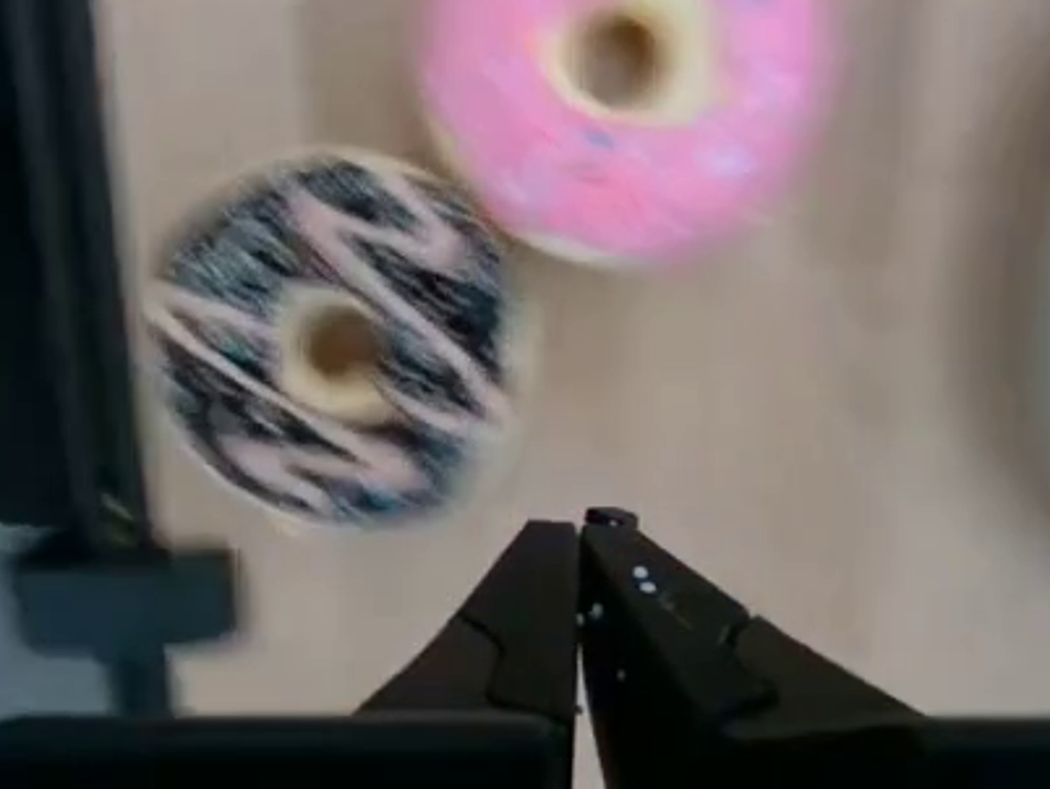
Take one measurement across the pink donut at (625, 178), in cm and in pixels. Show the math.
True span ≈ 7.8 cm
Edge pixels: (424, 92), (826, 92)
Span in the image = 826 − 424 = 402 px
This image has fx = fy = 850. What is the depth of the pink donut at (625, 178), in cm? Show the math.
Distance from the camera = focal length × true span / span in the image = 850 × 7.8 / 402 = 16.5 cm
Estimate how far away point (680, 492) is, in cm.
20.8
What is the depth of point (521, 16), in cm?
15.8
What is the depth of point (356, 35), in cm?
18.2
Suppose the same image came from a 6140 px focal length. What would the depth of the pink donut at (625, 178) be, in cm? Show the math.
Distance from the camera = focal length × true span / span in the image = 6140 × 7.8 / 402 = 119.1 cm
